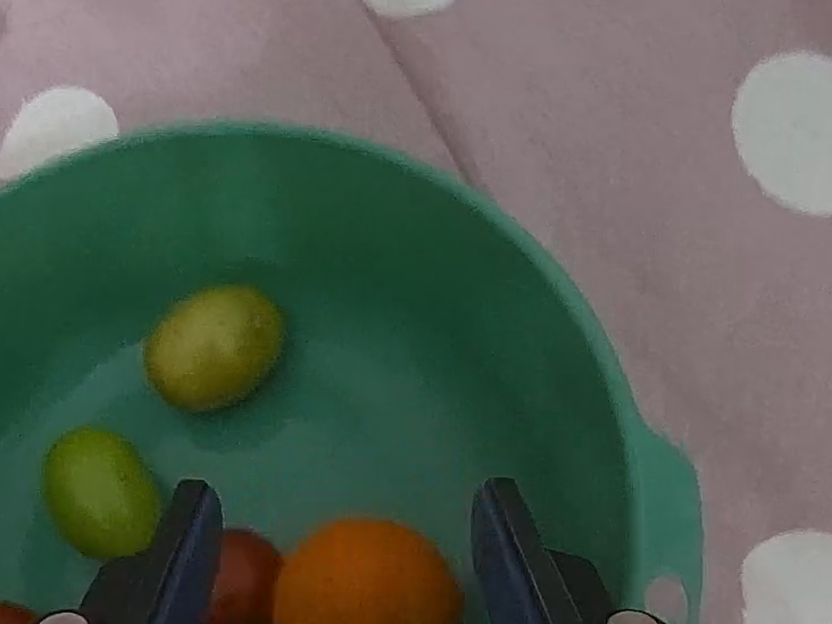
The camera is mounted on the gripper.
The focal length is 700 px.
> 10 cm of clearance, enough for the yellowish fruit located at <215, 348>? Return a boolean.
true
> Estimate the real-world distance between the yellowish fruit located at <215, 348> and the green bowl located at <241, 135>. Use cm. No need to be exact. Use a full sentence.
The vector from the yellowish fruit located at <215, 348> to the green bowl has a length of 6 cm.
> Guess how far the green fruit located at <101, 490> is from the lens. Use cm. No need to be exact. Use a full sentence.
The camera sees the green fruit located at <101, 490> at a depth of 18 cm.
